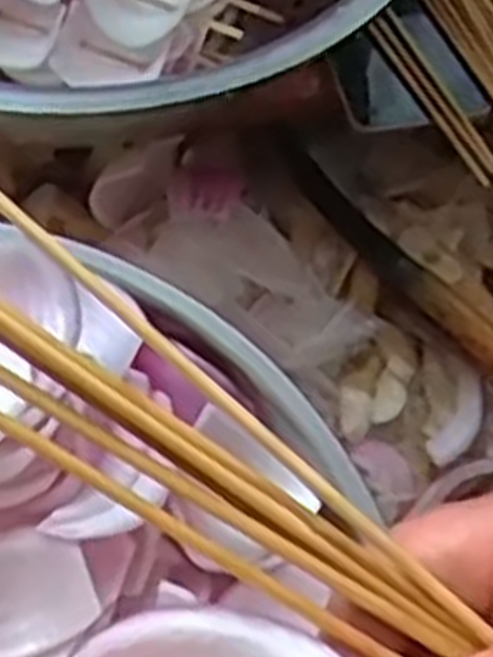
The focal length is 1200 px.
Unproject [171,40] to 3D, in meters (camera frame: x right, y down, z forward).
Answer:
(-0.034, -0.132, 0.545)

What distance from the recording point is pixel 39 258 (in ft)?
1.284

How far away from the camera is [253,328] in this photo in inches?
23.06

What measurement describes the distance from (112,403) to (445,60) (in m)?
0.412

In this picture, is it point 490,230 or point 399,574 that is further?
point 490,230

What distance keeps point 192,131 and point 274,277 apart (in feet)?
0.291

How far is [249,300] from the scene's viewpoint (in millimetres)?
588

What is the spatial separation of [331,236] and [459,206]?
2.97 inches

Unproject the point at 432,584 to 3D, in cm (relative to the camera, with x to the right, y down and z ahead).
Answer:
(3.7, 5.1, 25.7)

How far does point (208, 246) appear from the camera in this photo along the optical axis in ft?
1.945

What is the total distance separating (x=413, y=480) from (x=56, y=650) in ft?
0.832

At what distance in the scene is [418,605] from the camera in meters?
0.257

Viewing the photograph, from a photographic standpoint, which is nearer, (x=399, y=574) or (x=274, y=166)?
(x=399, y=574)

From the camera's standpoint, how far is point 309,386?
0.591 m

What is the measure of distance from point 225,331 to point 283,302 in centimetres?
15.5

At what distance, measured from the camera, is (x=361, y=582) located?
0.838 ft

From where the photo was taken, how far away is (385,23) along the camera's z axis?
1.990 feet

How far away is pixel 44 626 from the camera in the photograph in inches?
15.53

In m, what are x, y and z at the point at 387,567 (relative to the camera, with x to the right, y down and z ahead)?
(0.028, 0.048, 0.257)

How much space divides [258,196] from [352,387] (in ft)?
0.353
